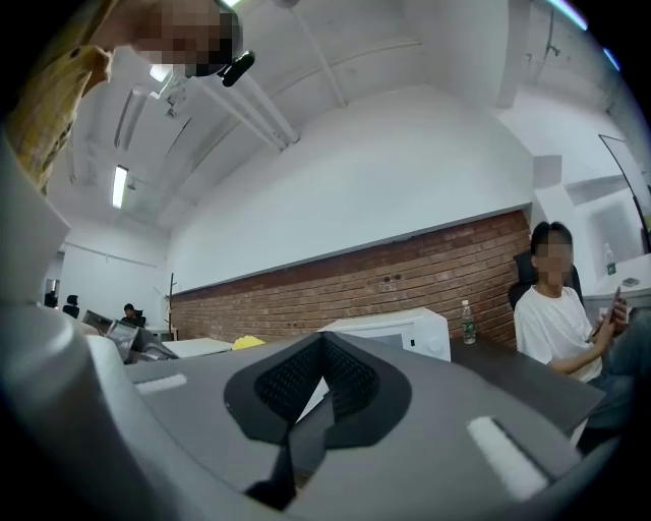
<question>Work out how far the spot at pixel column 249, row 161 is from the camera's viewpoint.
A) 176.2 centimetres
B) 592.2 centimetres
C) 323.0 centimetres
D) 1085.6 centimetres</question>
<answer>A)</answer>
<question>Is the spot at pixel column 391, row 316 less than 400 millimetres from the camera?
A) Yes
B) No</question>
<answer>B)</answer>
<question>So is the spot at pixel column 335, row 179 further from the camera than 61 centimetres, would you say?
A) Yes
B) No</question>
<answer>A)</answer>
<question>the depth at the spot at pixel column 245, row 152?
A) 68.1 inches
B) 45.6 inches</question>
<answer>A)</answer>
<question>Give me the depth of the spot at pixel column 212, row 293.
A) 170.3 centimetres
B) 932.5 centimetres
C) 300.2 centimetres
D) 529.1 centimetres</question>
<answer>A)</answer>
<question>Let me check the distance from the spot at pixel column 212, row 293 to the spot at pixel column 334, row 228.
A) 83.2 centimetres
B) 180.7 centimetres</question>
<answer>B)</answer>
